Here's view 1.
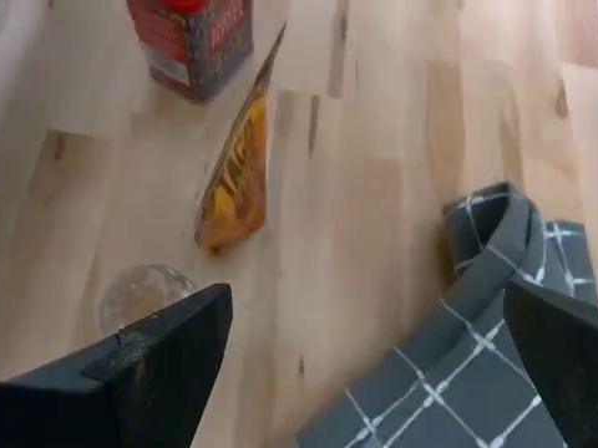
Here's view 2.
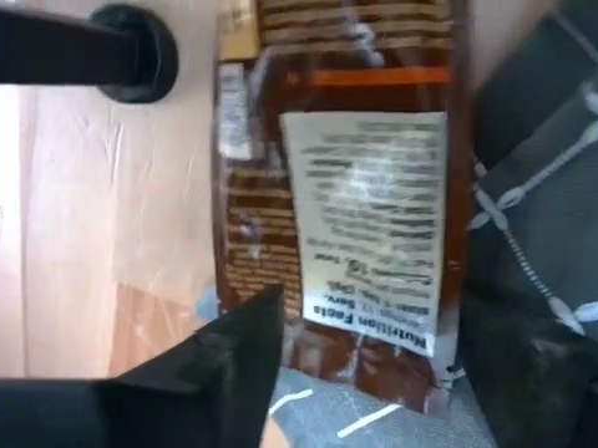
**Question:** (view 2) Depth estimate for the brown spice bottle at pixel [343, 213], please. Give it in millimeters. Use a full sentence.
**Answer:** Relative to the camera, the brown spice bottle at pixel [343, 213] sits at a depth of 89 millimetres.

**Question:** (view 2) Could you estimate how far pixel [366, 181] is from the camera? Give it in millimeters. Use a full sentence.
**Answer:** Relative to the camera, pixel [366, 181] sits at a depth of 85 millimetres.

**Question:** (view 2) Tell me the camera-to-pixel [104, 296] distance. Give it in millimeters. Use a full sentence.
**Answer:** The z-distance from the camera to pixel [104, 296] is 170 millimetres.

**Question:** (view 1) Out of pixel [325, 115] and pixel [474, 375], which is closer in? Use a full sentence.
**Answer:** Comparing how far pixel [325, 115] and pixel [474, 375] are from the camera, the nearer is pixel [474, 375].

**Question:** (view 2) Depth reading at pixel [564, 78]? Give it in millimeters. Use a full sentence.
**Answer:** Measured from the camera, pixel [564, 78] is 78 millimetres away.

